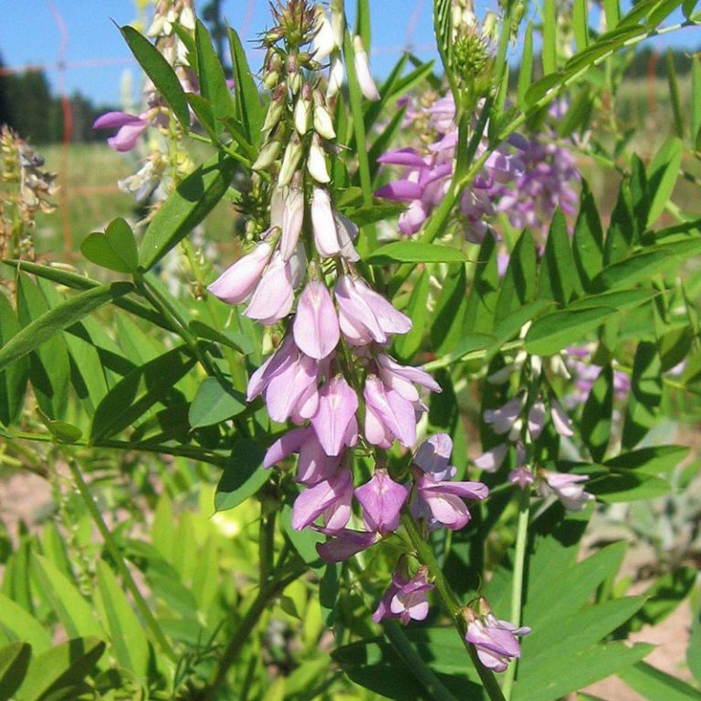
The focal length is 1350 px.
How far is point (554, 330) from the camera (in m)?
0.259
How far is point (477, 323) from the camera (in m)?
0.284
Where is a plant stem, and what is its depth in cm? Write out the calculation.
Position in the image: (120, 562)
Opposite edges: (68, 458), (173, 661)
Span in the image = sqrt((173 - 68)**2 + (661 - 458)**2) = 229 px
Physical span ~ 5.0 cm
Depth = focal length * physical span / span in the image = 1350 * 5.0 / 229 = 29.5 cm
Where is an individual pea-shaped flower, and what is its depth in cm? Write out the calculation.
Position in the image: (441, 488)
Opposite edges: (428, 439), (455, 529)
Span in the image = sqrt((455 - 428)**2 + (529 - 439)**2) = 94 px
Physical span ~ 1.5 cm
Depth = focal length * physical span / span in the image = 1350 * 1.5 / 94 = 21.5 cm
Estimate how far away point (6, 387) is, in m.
0.249
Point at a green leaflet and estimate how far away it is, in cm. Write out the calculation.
Position in the image: (185, 208)
Opposite edges: (139, 264), (229, 158)
Span in the image = sqrt((229 - 139)**2 + (264 - 158)**2) = 139 px
Physical span ~ 2.4 cm
Depth = focal length * physical span / span in the image = 1350 * 2.4 / 139 = 23.3 cm
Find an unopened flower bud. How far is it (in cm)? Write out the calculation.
Position in the image: (292, 219)
Opposite edges: (286, 260), (298, 172)
Span in the image = sqrt((298 - 286)**2 + (260 - 172)**2) = 89 px
Physical span ~ 1.3 cm
Depth = focal length * physical span / span in the image = 1350 * 1.3 / 89 = 19.7 cm
